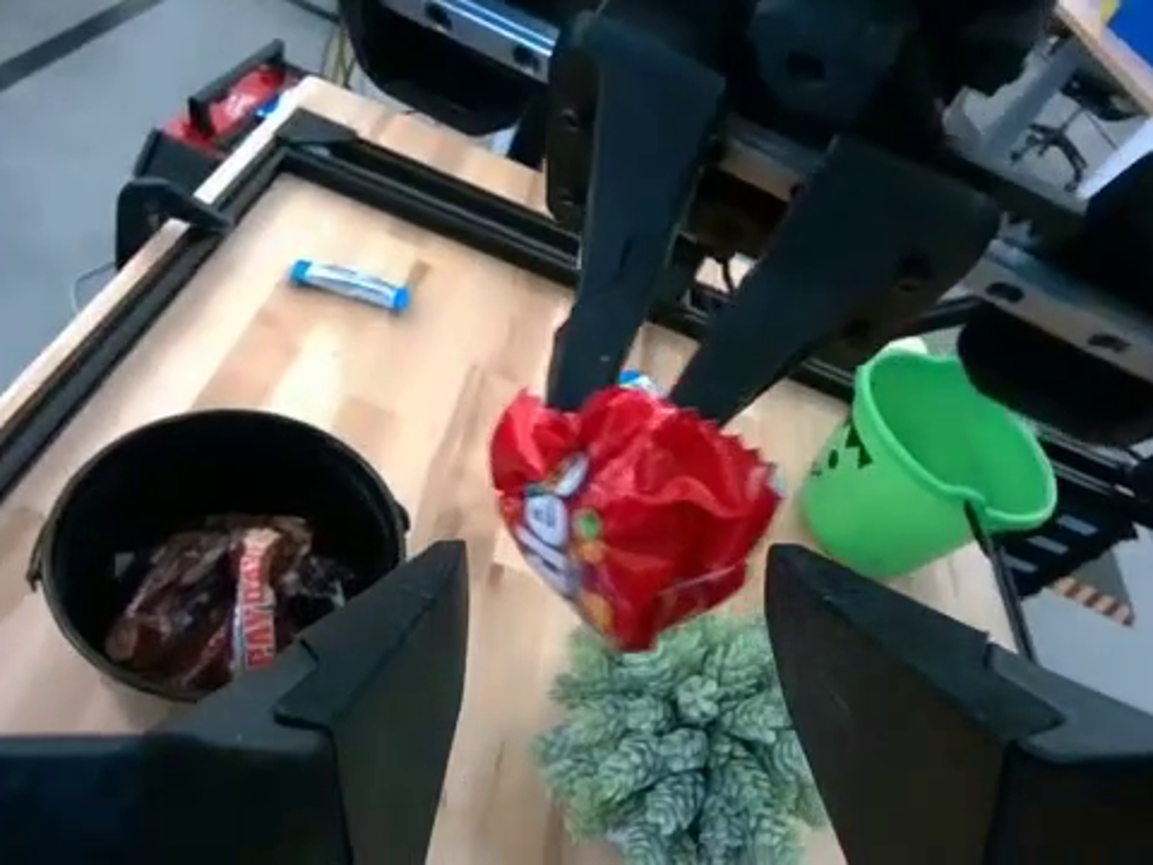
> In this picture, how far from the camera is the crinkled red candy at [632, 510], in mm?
117 mm
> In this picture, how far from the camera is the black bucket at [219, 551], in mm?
378 mm
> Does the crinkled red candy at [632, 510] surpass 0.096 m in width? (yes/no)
no
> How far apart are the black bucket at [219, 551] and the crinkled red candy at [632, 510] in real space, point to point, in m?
0.317 m
